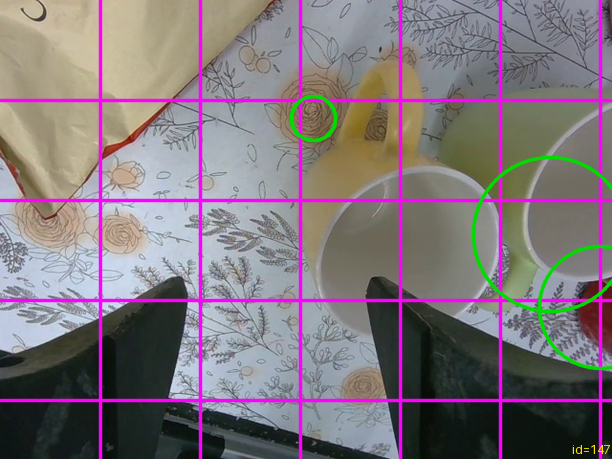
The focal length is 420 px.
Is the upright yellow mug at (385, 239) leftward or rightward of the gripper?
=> right
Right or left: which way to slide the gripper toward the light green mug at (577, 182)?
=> right
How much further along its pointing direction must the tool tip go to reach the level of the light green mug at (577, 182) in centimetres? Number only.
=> 8.4
